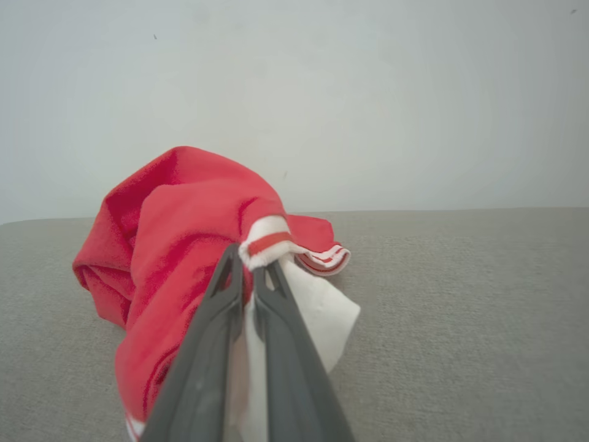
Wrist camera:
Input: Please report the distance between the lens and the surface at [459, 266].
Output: 27.4 centimeters
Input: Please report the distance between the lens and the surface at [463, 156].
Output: 49.5 centimeters
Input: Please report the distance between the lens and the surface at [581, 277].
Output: 25.4 centimeters
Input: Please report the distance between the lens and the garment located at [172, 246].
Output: 12.9 centimeters
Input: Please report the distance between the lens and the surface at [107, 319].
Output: 23.9 centimeters
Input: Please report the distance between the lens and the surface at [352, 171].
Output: 52.9 centimeters
